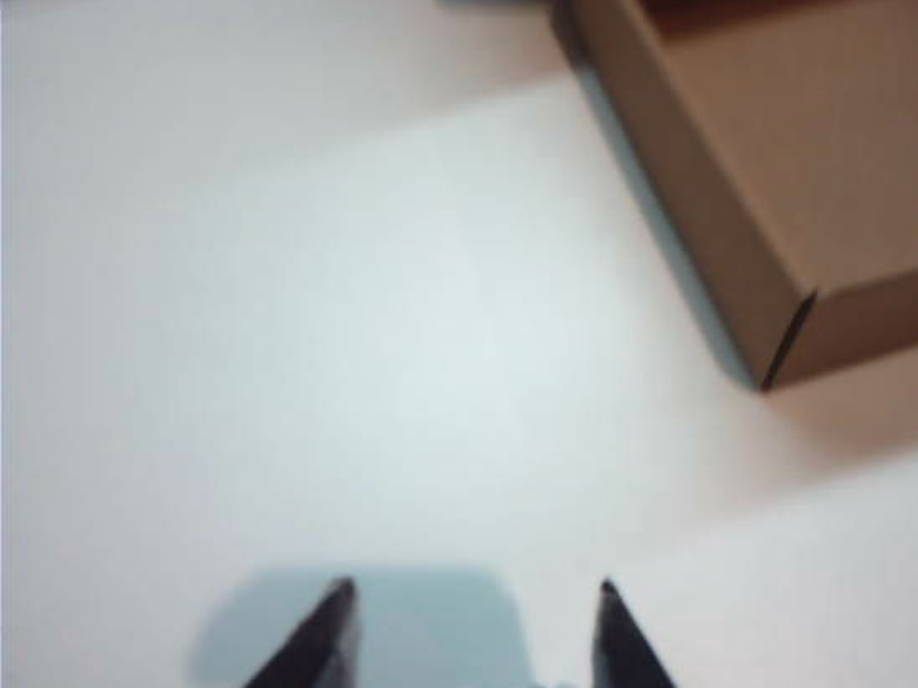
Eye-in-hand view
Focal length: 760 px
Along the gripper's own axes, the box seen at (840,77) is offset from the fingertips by 12.6 cm to the right, 1.0 cm up and 25.7 cm forward.
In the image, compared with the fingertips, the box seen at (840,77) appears higher.
